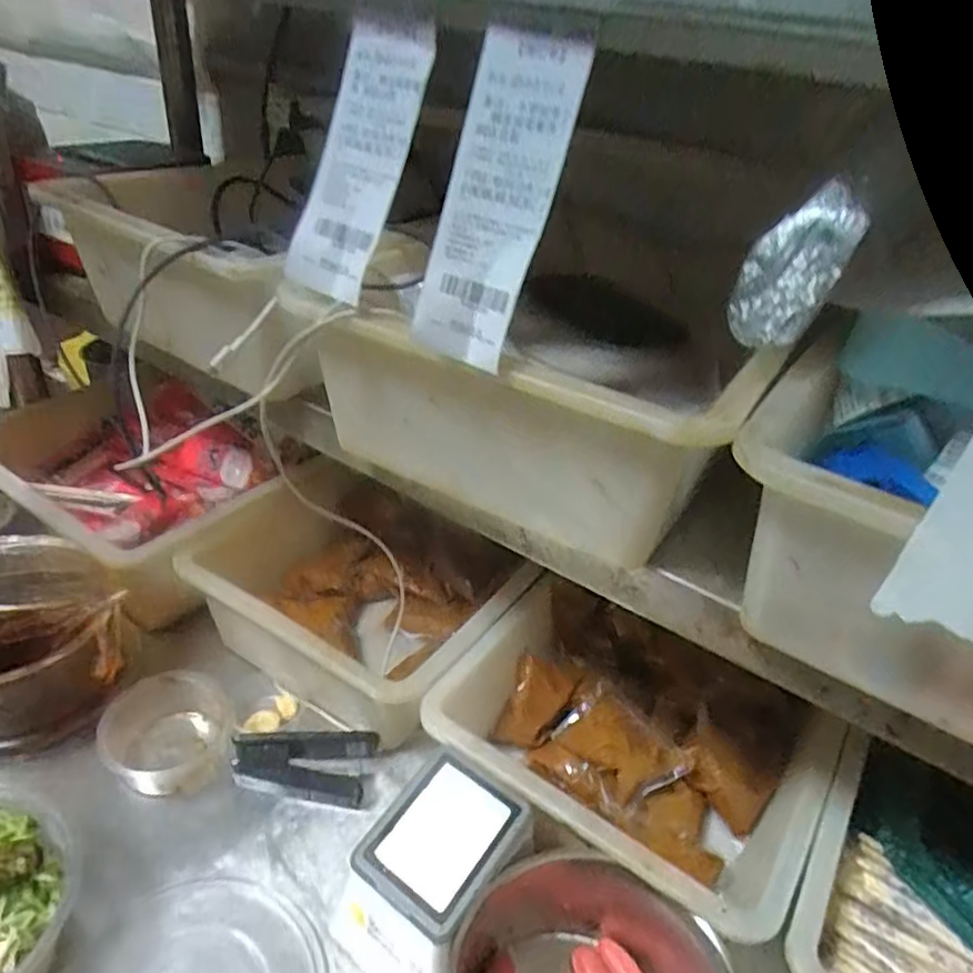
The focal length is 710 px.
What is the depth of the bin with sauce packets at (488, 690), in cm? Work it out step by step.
Opposite edges: (446, 673), (791, 907)
Real size ~ 34.5 cm
Size in pixels = sqrt((791 - 446)**2 + (907 - 673)**2) = 417 px
Distance from the camera = focal length * real size / size in pixels = 710 * 34.5 / 417 = 58.7 cm
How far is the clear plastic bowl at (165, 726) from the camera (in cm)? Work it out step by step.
Opposite edges: (95, 731), (234, 731)
Real size ~ 11.8 cm
Size in pixels = 234 - 95 = 139 px
Distance from the camera = focal length * real size / size in pixels = 710 * 11.8 / 139 = 60.3 cm
